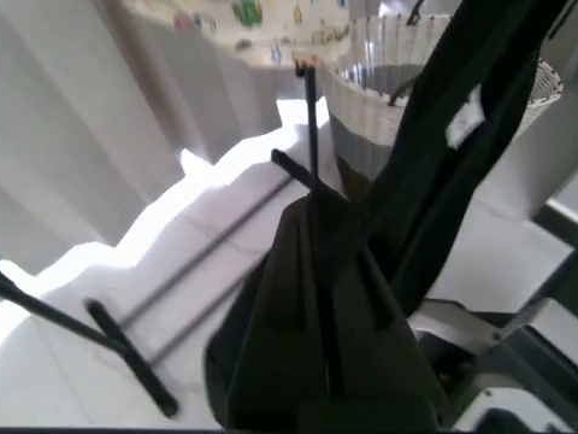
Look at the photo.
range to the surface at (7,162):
88 centimeters
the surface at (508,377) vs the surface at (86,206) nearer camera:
the surface at (508,377)
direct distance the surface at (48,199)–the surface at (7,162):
15 centimeters
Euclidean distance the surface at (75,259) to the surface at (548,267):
133 centimeters
